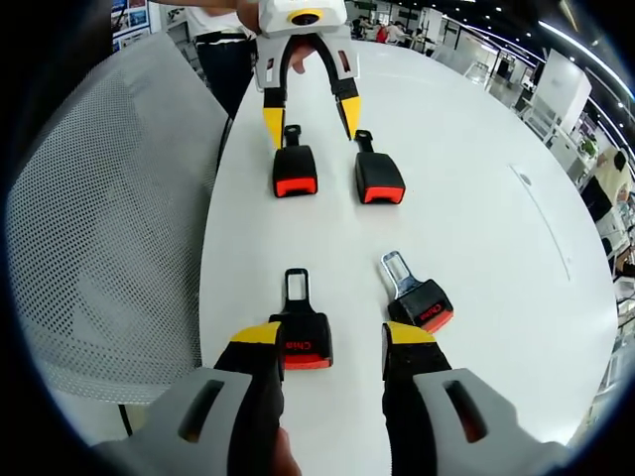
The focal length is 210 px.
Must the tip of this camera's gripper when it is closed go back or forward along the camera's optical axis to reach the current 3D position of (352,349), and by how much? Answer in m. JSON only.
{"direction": "forward", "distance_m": 0.040}

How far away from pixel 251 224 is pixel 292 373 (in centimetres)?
15.9

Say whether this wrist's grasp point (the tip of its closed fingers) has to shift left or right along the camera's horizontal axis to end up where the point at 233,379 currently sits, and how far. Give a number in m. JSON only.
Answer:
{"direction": "left", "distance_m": 0.036}

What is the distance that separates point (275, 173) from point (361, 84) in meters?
0.440

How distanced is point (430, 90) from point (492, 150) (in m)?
0.281

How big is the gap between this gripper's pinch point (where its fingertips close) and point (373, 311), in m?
0.072

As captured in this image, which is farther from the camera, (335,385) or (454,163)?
(454,163)

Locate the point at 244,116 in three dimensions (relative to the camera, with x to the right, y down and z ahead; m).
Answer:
(-0.161, -0.245, 0.350)

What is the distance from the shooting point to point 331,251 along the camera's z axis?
0.700 ft

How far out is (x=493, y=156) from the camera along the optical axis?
1.184 feet

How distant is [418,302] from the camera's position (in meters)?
0.169

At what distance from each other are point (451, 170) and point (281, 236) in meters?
0.303

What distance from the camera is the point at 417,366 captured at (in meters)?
0.067

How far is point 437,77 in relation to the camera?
1.903 ft

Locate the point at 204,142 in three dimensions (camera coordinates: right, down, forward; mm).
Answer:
(-192, -154, 272)

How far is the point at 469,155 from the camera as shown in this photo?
34.2 cm

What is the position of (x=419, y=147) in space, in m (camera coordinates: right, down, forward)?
(0.170, -0.164, 0.326)

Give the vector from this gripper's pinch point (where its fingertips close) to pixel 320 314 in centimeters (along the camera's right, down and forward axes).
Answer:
(-0.7, 0.1, 3.8)

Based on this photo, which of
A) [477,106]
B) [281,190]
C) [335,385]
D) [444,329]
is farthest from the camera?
[477,106]

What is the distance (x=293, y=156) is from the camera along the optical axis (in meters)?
0.243

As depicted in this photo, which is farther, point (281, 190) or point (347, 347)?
point (281, 190)

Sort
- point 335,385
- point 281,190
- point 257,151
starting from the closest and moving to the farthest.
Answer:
point 335,385, point 281,190, point 257,151

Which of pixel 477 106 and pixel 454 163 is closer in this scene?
pixel 454 163

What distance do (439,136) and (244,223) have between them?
1.338ft

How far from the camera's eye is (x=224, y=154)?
287 millimetres

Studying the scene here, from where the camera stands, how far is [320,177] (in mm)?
266

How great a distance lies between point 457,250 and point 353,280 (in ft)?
0.463
